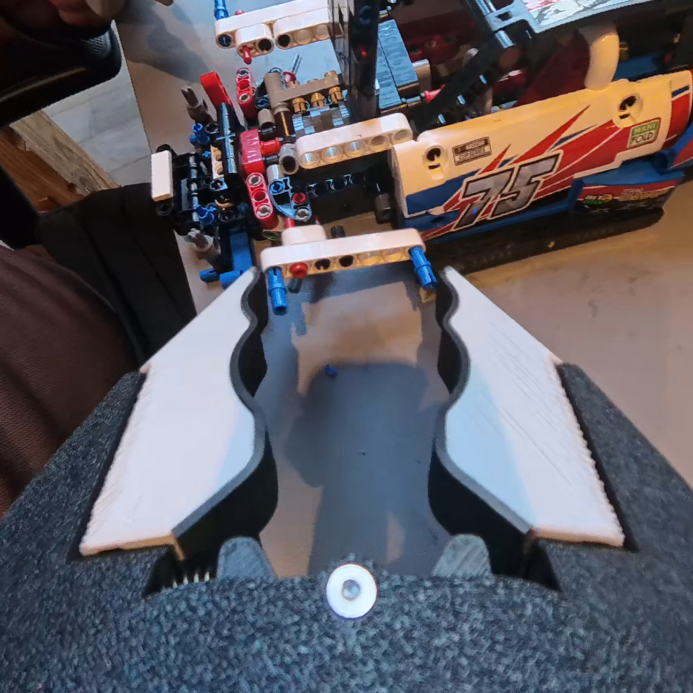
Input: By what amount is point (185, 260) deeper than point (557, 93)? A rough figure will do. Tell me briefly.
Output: Just about 5 cm.
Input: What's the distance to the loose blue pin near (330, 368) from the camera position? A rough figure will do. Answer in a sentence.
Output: It's about 17 cm away.
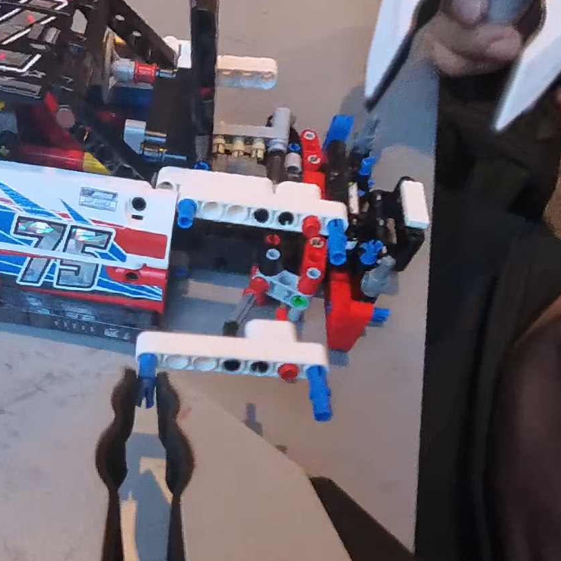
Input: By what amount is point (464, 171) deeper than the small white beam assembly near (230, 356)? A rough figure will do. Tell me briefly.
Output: Just about 73 cm.
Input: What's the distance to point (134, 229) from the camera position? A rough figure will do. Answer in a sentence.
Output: It's about 18 cm away.
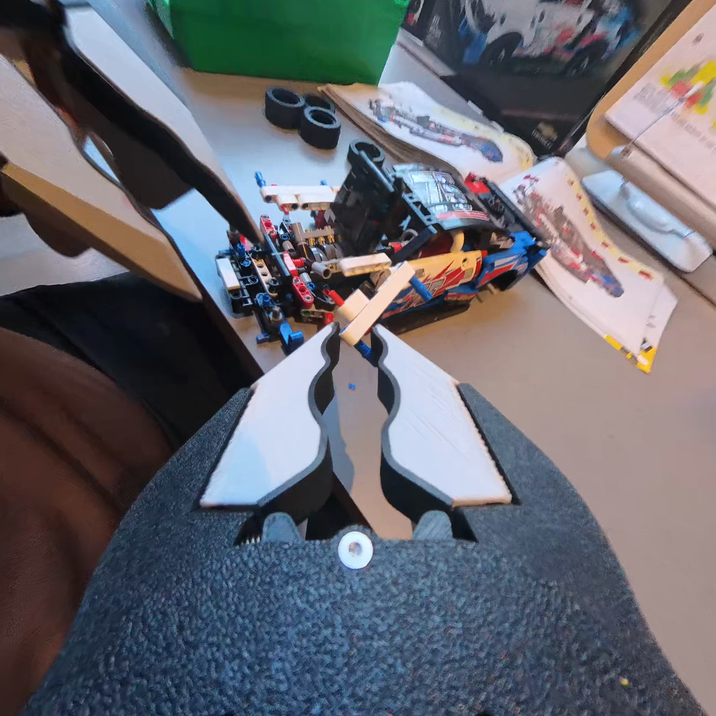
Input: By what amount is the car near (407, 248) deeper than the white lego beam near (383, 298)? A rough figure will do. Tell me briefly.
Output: Just about 7 cm.
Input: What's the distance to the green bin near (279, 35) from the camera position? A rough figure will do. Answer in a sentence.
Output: It's about 35 cm away.
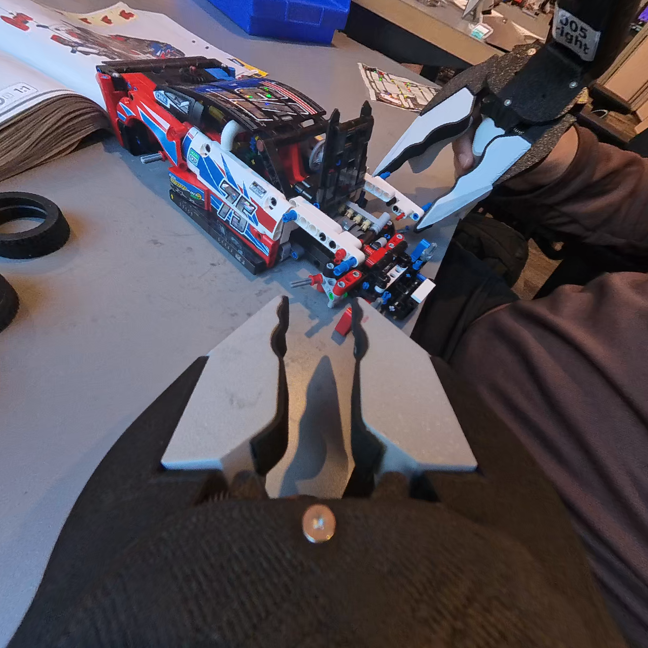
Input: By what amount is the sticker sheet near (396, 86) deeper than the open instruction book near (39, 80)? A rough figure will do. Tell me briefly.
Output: Just about 32 cm.
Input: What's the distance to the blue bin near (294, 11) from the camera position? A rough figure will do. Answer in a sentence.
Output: It's about 46 cm away.
